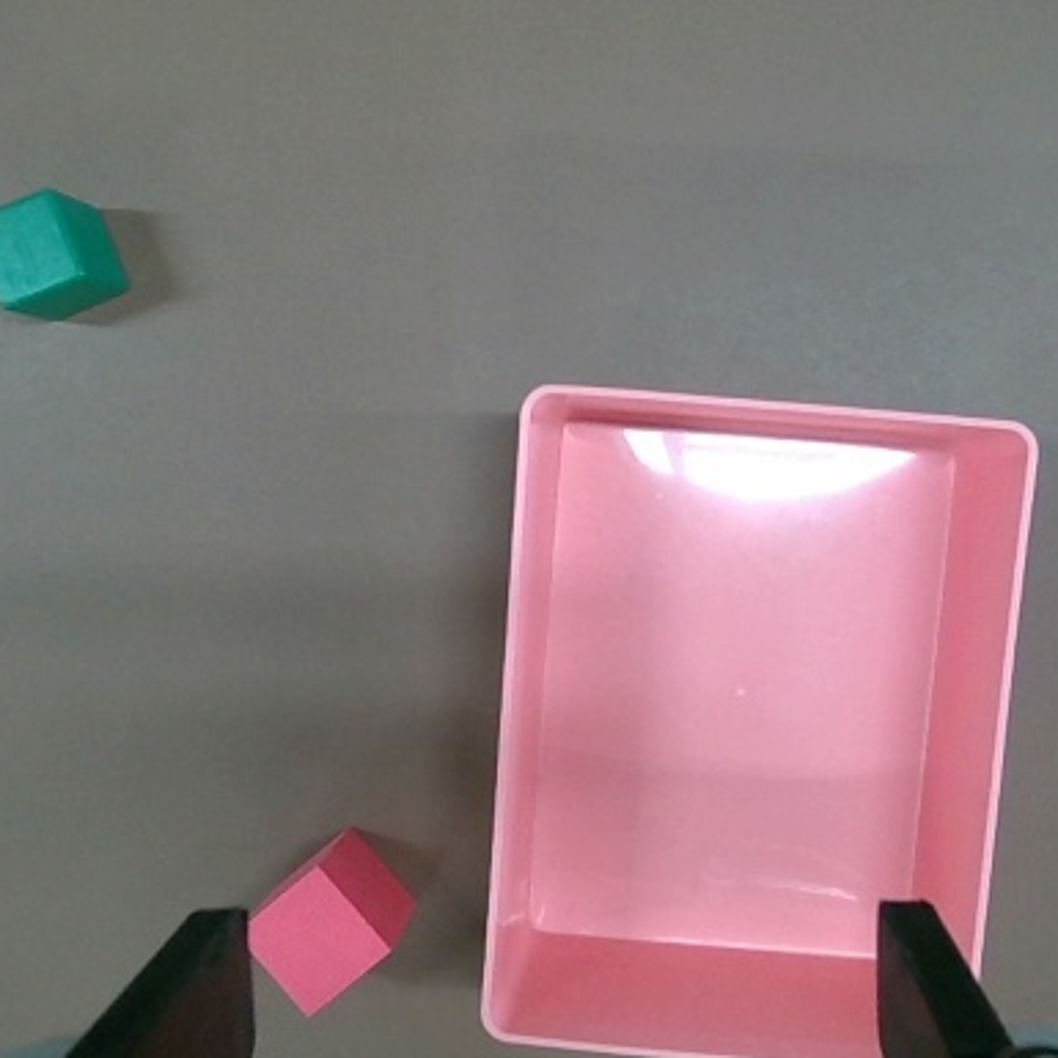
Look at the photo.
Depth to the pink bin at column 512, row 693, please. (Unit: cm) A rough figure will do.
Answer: approximately 51 cm
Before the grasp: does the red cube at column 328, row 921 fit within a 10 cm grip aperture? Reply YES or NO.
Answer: YES
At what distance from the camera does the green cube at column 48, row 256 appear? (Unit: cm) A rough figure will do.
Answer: approximately 54 cm
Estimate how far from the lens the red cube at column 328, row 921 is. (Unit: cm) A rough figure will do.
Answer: approximately 56 cm
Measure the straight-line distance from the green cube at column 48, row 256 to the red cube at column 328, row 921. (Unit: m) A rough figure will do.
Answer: approximately 0.37 m
